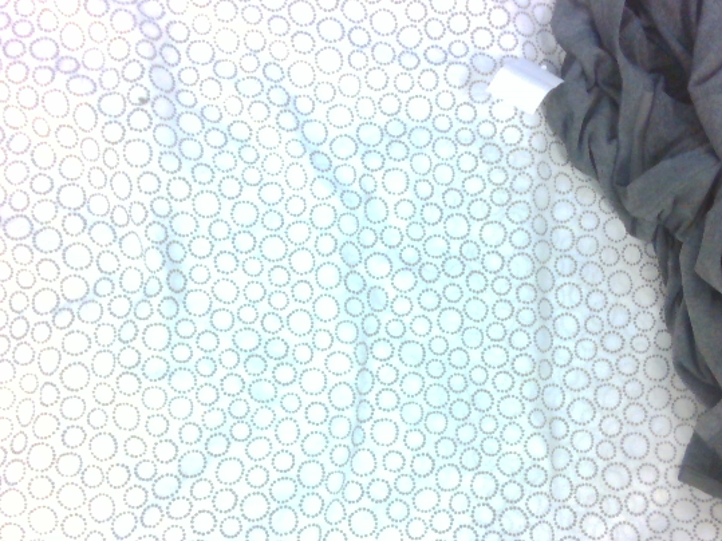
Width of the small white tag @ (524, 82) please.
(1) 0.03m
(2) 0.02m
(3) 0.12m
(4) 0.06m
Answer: 1
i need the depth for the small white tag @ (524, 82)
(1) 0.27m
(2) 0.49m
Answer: 2
